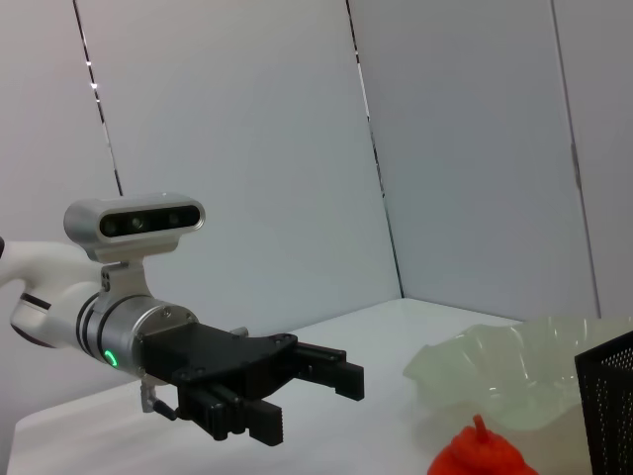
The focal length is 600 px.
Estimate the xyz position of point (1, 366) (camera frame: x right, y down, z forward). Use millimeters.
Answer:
(-428, 170, 806)

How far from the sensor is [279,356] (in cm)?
37.3

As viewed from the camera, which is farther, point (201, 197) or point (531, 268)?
point (201, 197)

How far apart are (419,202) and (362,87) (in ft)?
0.735

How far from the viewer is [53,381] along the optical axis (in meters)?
0.832

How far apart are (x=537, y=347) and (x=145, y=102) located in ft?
2.039

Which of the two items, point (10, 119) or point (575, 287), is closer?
point (575, 287)

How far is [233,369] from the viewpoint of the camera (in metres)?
0.345

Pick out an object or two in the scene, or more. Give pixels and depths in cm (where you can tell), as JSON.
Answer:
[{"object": "orange", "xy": [484, 455]}, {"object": "pale-green fruit plate", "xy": [496, 371], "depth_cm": 55.9}]

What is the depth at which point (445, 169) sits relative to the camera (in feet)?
2.773

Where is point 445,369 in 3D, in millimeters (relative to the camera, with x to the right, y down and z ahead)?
(110, 117, 540)

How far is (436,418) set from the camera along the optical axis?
0.538 m

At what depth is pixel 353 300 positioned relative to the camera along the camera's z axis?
100.3 cm

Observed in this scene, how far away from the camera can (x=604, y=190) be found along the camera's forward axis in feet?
2.003

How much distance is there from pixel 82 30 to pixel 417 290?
63.1cm

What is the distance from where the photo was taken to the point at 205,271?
907 mm

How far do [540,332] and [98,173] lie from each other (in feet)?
2.017

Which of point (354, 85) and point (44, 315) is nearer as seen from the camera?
point (44, 315)
